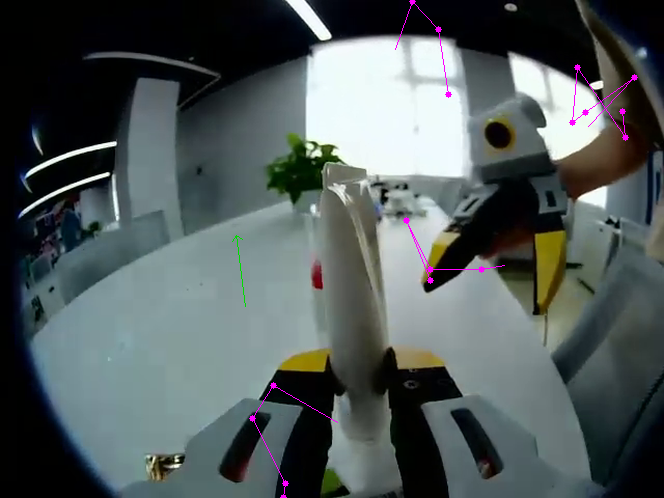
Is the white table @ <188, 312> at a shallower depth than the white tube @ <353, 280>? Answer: nope
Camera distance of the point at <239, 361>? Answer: 8.3 inches
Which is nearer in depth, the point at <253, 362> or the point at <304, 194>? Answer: the point at <253, 362>
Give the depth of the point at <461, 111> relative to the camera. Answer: 68.9 inches
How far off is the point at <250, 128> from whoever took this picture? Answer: 83.1 inches
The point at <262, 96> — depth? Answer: 77.3 inches
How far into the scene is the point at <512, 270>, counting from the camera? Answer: 79.1 inches
